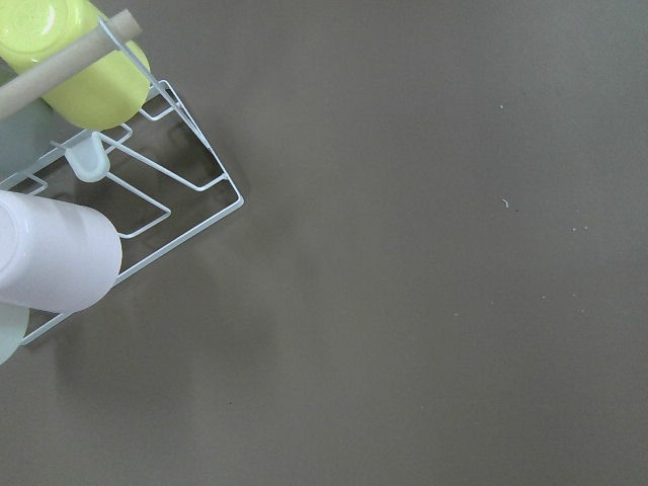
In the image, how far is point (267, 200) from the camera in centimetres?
40.7

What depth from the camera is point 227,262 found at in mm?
400

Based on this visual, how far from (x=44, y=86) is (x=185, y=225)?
0.565 feet

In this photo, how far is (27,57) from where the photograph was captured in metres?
0.262

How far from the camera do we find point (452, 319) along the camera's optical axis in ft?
1.274

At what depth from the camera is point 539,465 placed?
37.1 cm

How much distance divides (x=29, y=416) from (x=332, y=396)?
0.823 feet

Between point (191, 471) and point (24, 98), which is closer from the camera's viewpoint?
point (24, 98)

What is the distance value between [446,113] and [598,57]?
14.6cm

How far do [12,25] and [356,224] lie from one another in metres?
0.267

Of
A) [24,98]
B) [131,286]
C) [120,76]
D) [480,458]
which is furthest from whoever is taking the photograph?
[131,286]

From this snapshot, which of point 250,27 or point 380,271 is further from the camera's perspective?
point 250,27

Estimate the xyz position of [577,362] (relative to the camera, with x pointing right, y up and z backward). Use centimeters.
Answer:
(20.5, -9.5, -38.1)

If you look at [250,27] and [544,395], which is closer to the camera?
[544,395]

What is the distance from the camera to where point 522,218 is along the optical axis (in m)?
0.398

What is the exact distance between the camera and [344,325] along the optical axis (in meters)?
0.390

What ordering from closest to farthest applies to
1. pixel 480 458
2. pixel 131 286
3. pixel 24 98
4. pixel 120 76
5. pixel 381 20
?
pixel 24 98 < pixel 120 76 < pixel 480 458 < pixel 131 286 < pixel 381 20

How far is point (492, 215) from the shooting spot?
0.399 metres

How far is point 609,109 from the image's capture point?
409 millimetres

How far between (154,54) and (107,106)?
13.8cm

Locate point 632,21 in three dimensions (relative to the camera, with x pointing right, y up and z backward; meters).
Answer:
(0.276, 0.201, -0.419)

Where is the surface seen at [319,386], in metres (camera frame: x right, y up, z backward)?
(-0.004, -0.115, -0.384)

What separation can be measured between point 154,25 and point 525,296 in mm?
407
